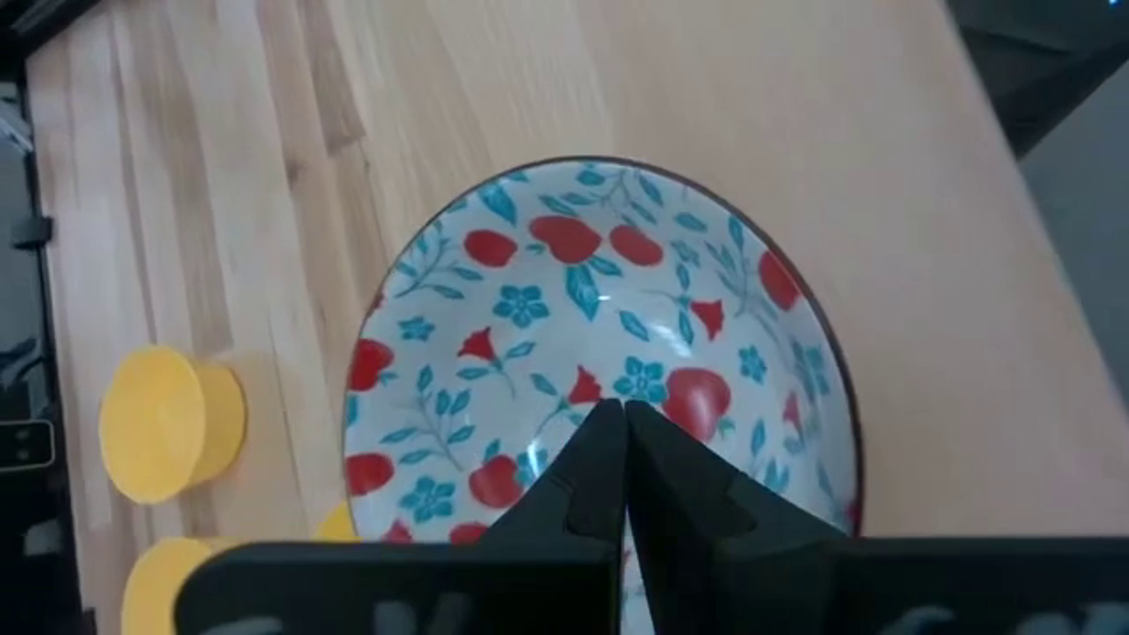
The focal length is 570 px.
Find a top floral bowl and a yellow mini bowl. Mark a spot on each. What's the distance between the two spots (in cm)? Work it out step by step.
Top floral bowl: at (526, 328), depth ≈ 16.2 cm
Yellow mini bowl: at (173, 411), depth ≈ 44.0 cm
Difference across the image ≈ 30.2 cm
Depth difference = 44.0 − 16.2 = 27.8 cm
Total distance = √(difference across the image² + depth difference²) = √(30.2² + 27.8²) = 41.0 cm
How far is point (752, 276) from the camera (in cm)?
11.8
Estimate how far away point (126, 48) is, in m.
0.556
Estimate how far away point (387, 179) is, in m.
0.430
